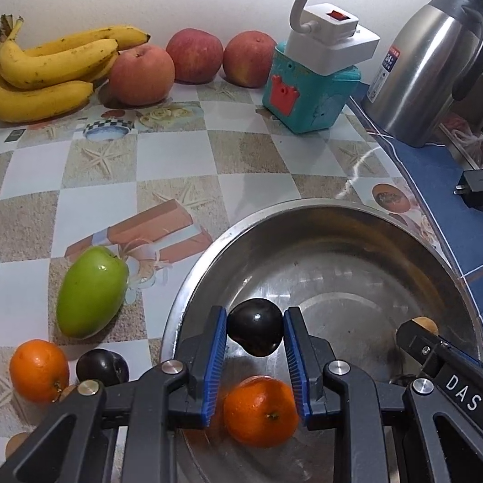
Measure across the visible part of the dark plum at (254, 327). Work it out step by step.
Physical span: about 2.4 cm
Opposite edges: (240, 345), (275, 304)
Span in pixels = sqrt((275 - 240)^2 + (345 - 304)^2) = 54 px
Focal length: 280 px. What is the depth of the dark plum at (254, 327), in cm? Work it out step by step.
Depth = focal length * physical span / span in pixels = 280 * 2.4 / 54 = 12.4 cm
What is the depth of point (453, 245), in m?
0.263
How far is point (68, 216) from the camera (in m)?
0.179
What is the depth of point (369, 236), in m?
0.209
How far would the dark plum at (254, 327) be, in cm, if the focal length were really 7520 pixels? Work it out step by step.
Depth = focal length * physical span / span in pixels = 7520 * 2.4 / 54 = 334.2 cm
